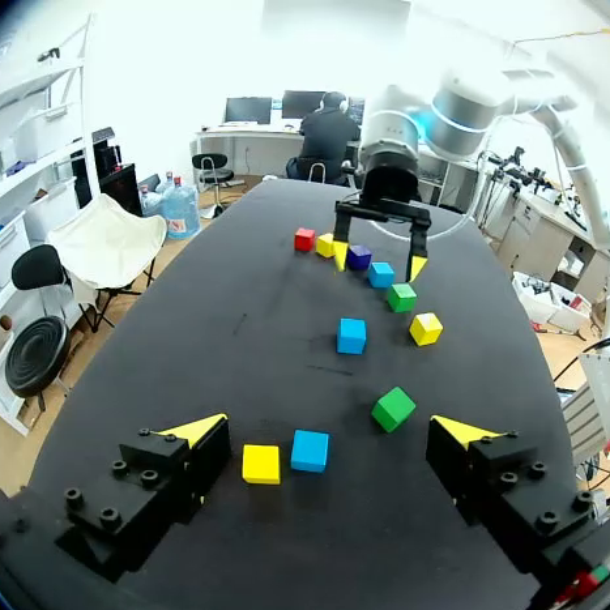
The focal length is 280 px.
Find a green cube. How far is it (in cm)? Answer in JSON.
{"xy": [395, 405], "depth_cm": 26.0}
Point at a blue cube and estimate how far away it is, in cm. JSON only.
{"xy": [310, 447], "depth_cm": 22.1}
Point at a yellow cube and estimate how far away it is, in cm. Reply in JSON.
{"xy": [426, 327], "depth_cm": 34.3}
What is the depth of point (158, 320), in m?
0.34
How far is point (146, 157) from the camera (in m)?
1.71
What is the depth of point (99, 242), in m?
0.97
